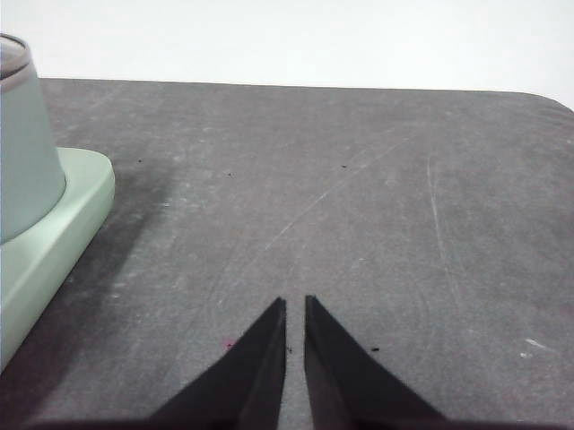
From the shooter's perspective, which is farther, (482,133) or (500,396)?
(482,133)

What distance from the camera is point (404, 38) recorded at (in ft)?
2.114

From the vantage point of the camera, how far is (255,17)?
2.072ft

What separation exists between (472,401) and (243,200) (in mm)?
246

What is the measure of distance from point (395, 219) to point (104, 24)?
22.15 inches

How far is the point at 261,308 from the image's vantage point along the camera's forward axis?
0.898 ft

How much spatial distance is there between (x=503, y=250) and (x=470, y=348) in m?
0.117

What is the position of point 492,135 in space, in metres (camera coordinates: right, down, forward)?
(0.261, -0.103, 0.535)

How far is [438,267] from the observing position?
314 millimetres

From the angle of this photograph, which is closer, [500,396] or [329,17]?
[500,396]

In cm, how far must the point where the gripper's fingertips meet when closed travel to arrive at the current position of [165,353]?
15.1

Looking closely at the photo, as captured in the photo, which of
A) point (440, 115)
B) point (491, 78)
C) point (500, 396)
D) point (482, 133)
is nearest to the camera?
point (500, 396)

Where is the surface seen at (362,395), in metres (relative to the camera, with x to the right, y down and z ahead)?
(0.012, 0.032, 0.072)

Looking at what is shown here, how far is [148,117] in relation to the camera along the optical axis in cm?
54.5

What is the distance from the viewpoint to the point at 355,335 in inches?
10.14

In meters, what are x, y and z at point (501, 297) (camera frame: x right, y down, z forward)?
(0.148, 0.060, 0.289)

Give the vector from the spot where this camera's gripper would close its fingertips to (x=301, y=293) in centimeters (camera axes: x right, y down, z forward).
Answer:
(0.4, 2.7, 16.3)

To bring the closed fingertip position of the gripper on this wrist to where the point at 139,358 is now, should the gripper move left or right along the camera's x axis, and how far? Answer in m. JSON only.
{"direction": "left", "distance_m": 0.091}

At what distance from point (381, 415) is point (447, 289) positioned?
0.815ft

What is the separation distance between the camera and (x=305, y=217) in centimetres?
36.4

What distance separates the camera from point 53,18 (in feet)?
2.072

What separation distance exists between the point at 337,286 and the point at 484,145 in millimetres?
326

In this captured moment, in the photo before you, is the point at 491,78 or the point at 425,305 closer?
the point at 425,305

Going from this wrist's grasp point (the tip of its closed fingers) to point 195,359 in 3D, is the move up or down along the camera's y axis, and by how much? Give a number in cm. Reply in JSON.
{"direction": "down", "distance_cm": 5.6}

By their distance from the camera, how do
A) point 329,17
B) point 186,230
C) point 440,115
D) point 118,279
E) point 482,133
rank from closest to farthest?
point 118,279
point 186,230
point 482,133
point 440,115
point 329,17

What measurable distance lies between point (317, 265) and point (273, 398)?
217mm

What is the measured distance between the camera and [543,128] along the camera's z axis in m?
0.564
